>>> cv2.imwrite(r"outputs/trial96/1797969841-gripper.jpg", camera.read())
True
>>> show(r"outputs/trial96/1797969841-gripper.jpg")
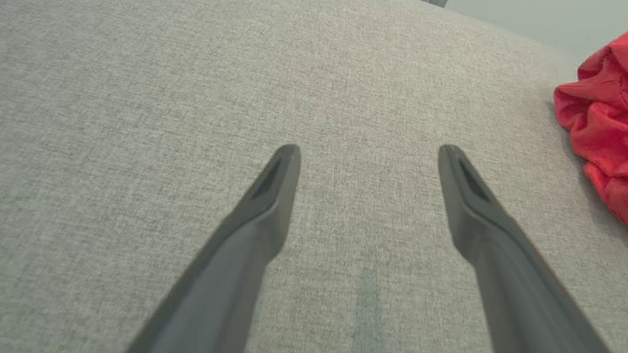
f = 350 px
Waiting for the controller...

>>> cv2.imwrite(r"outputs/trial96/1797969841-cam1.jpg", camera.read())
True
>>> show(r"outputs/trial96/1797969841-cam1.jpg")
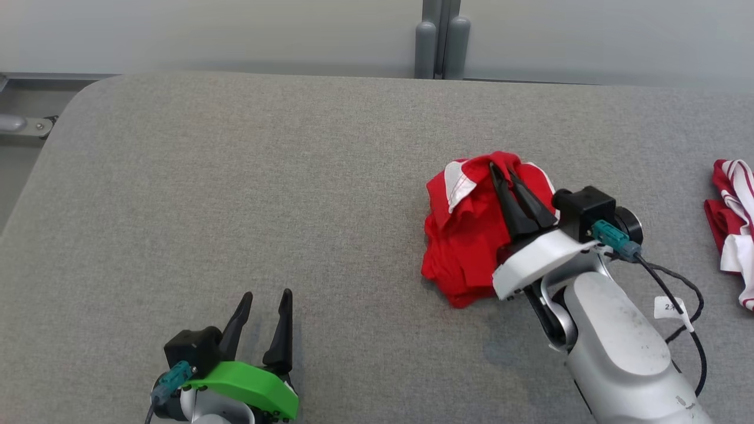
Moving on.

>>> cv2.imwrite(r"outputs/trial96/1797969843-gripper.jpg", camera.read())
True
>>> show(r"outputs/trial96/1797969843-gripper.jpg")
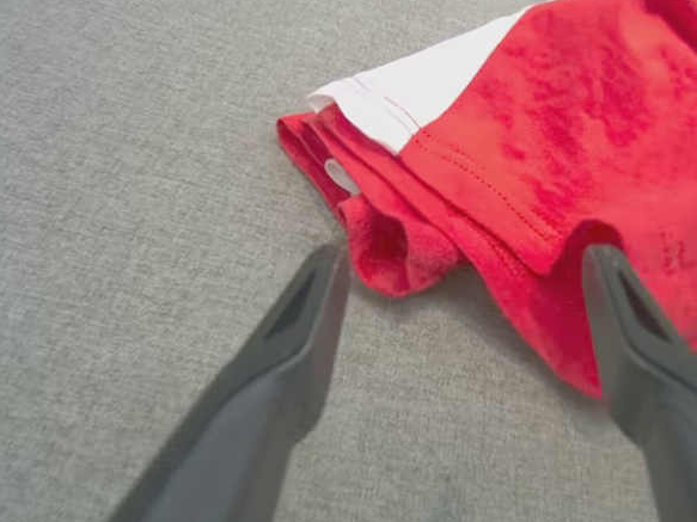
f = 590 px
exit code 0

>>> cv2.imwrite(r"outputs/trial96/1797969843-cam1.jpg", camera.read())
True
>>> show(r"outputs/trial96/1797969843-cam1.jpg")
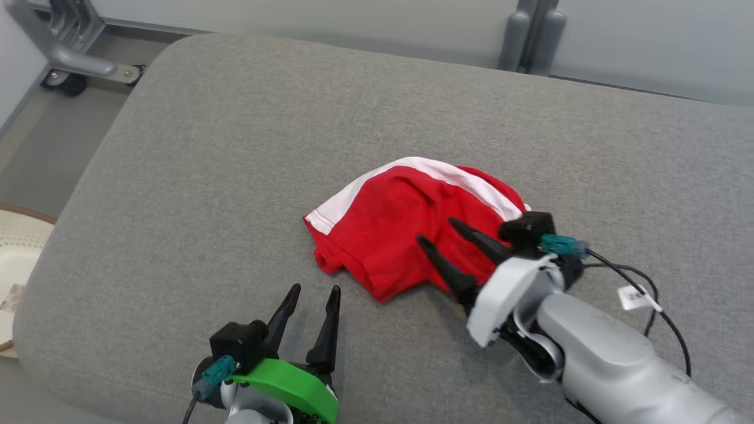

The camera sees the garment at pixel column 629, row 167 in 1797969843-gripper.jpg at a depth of 168 mm.
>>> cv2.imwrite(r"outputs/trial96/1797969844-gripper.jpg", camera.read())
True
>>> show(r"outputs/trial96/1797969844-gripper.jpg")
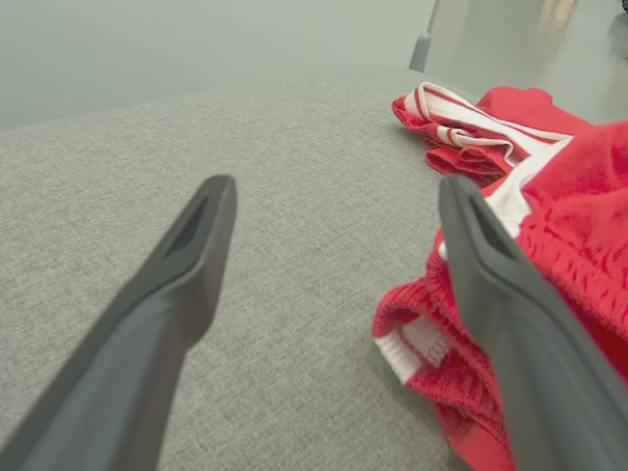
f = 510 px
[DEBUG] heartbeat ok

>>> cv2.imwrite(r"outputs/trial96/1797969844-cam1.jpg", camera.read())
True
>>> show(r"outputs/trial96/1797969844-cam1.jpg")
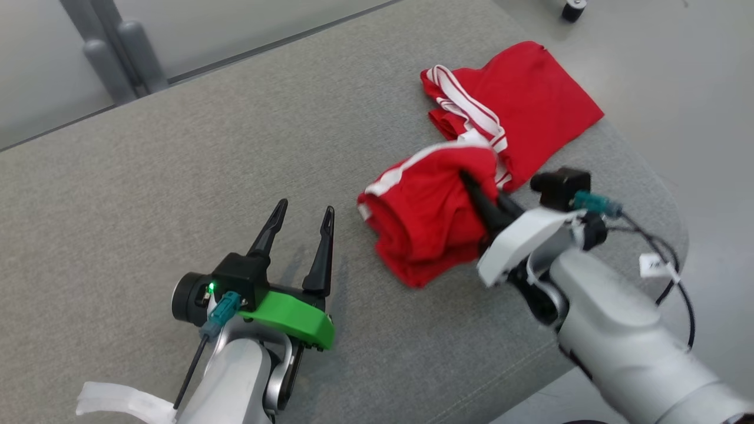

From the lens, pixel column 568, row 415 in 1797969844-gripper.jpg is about 66 mm away.
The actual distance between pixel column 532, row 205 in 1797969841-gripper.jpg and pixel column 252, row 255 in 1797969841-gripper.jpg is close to 173 mm.
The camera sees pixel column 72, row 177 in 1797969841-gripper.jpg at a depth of 149 mm.
